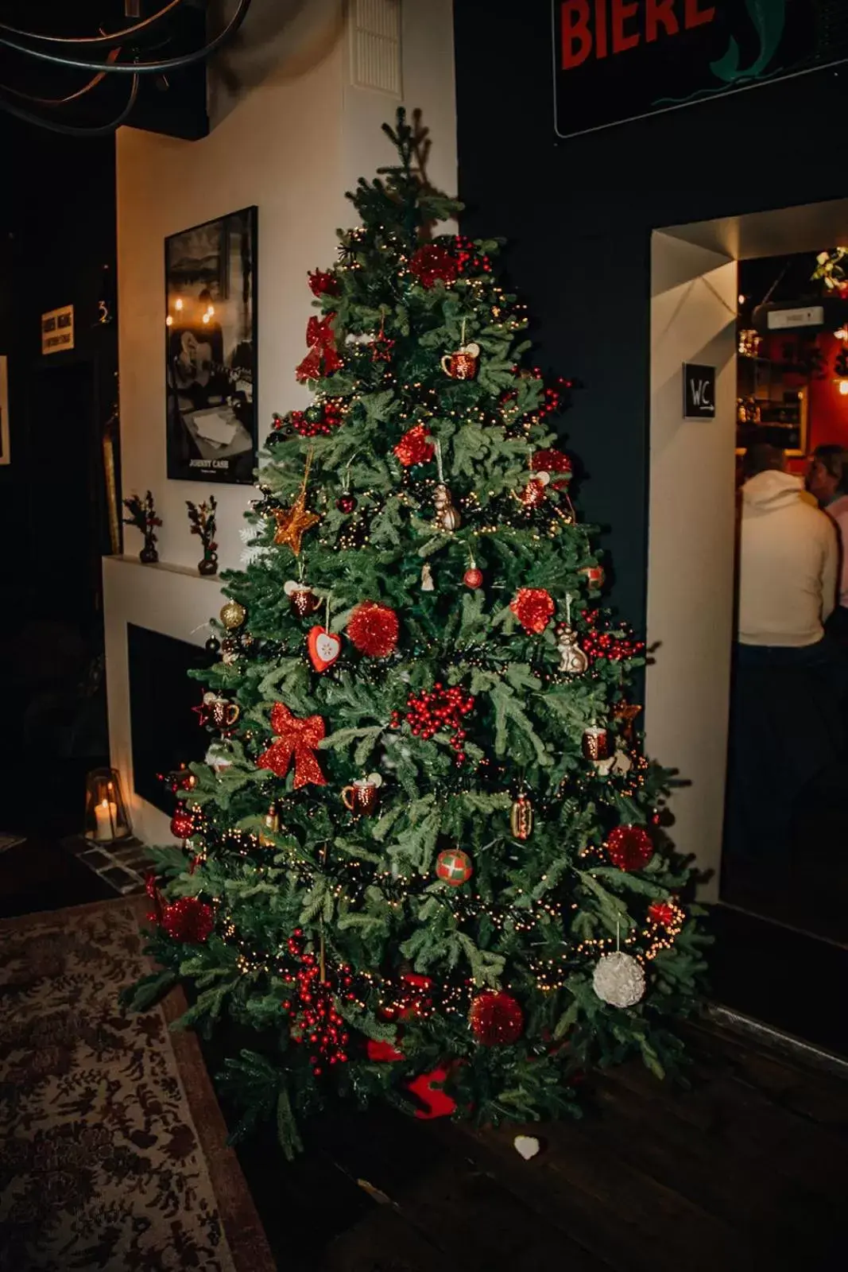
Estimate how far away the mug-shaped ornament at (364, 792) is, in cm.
269.9
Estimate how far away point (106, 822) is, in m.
4.766
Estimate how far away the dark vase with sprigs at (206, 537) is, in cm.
407.8
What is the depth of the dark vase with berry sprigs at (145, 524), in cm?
457.0
